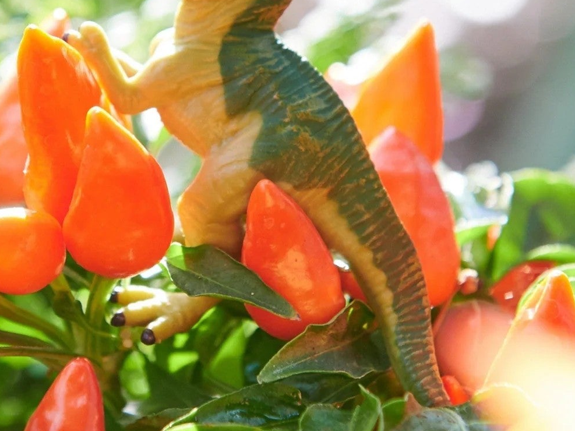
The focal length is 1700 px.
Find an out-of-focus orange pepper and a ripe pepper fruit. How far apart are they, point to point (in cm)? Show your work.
Out-of-focus orange pepper: at (7, 135), depth ~ 26.4 cm
Ripe pepper fruit: at (52, 117), depth ~ 24.5 cm
Difference in the image plane ~ 1.0 cm
Depth difference = 26.4 - 24.5 = 1.9 cm
Total distance = sqrt(difference in the image plane**2 + depth difference**2) = sqrt(1.0**2 + 1.9**2) = 2.1 cm
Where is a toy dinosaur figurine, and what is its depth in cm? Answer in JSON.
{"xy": [253, 101], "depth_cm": 25.5}
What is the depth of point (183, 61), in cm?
25.7
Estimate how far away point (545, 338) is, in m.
0.239
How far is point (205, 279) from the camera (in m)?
0.244
